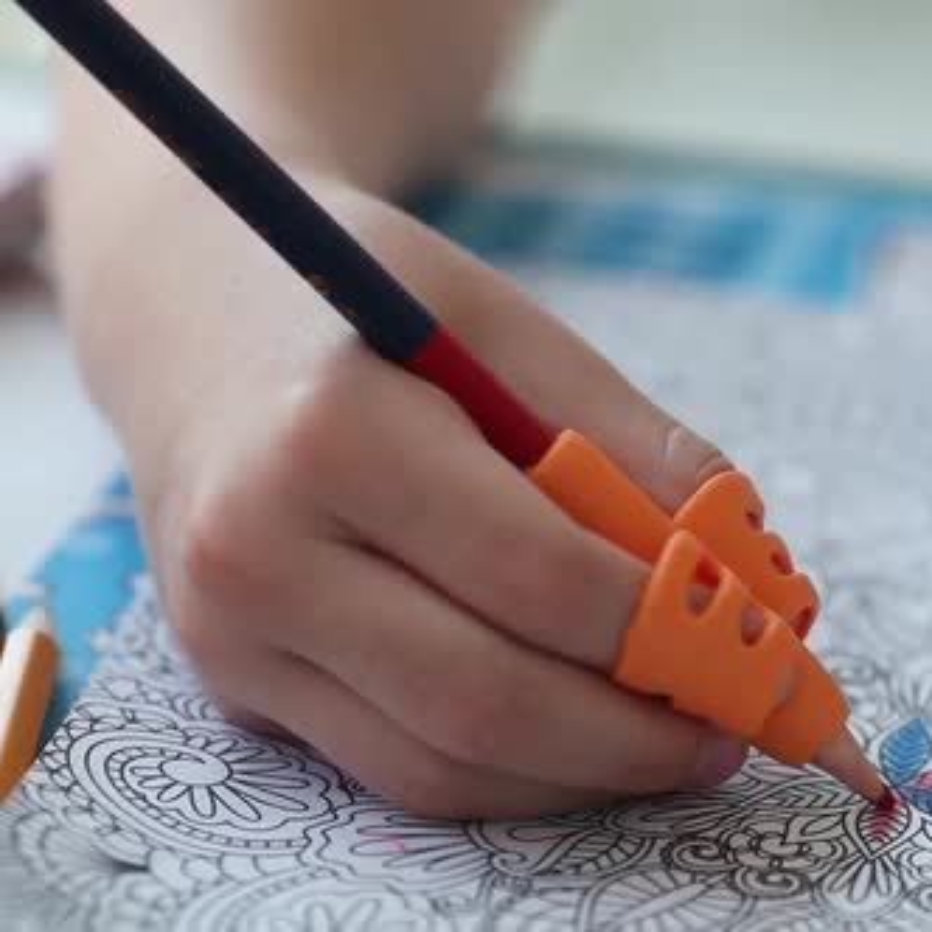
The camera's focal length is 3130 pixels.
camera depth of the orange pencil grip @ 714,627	32 cm
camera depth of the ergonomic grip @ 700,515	33 cm
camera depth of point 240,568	33 cm
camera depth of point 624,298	48 cm
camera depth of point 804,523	42 cm
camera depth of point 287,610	33 cm
